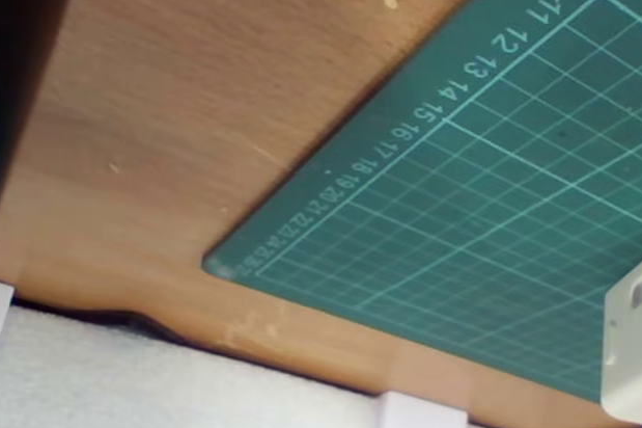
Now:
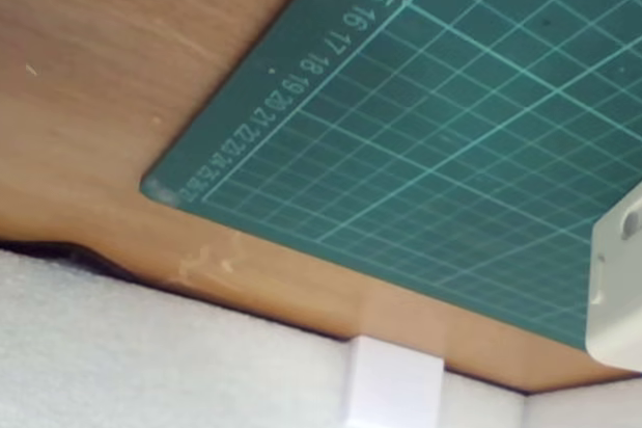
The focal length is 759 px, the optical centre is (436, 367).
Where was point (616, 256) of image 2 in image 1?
[626, 322]
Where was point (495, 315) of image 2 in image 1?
[516, 372]
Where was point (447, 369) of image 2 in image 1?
[471, 422]
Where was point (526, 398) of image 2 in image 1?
out of view
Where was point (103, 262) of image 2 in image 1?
[158, 327]
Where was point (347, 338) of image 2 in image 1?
[378, 393]
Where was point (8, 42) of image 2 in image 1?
[101, 148]
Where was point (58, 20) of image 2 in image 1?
[147, 132]
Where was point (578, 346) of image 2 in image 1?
[593, 400]
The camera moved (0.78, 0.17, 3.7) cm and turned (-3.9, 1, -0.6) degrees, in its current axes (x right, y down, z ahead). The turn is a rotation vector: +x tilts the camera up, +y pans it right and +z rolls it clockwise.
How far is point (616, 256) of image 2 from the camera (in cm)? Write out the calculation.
Match in image 1: (626, 322)
Lens distortion: small
Without the rotation = (626, 322) rotated by (3.9, -1, 0.6) degrees = (614, 272)
Parallax in y = 272 − 256 = 16 px
Pixels from centre = 272 − 367 = -95 px
Depth = (focal length × move down − pixels from centre × move ahead) / parallax = (759 × 0.17 − (-95) × 3.7) / 16 = (129.03 − (-351.5)) / 16 = 480.53 / 16 = 30.0 cm
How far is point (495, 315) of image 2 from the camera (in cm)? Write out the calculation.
Match in image 1: (516, 372)
Lens distortion: small
Without the rotation = (516, 372) rotated by (3.9, -1, 0.6) degrees = (503, 321)
Parallax in x = 503 − 495 = 8 px, too small to triangulate
Depth by eye ≈ 44.9 cm
